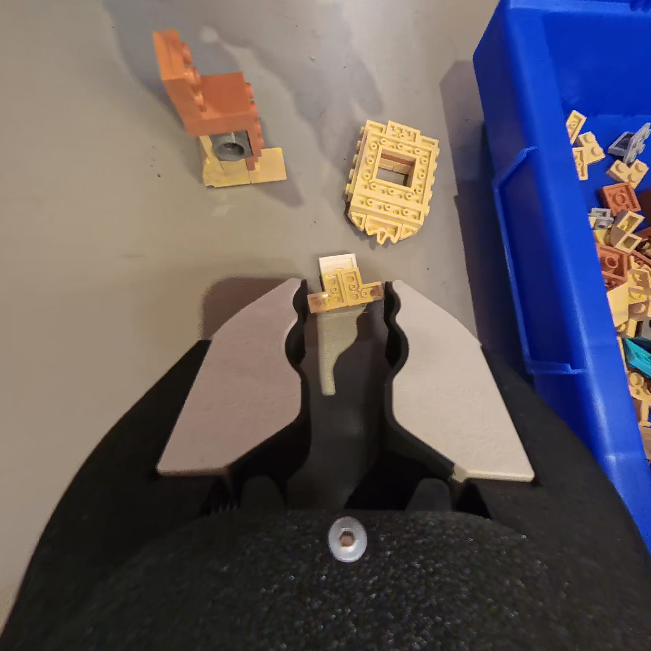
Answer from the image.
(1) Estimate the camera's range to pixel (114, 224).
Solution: Around 147 millimeters
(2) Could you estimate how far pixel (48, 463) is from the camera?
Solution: Around 134 millimeters
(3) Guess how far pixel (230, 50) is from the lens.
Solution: Around 161 millimeters
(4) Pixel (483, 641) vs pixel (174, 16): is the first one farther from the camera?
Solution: No
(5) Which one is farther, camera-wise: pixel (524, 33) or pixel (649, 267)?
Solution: Pixel (649, 267)
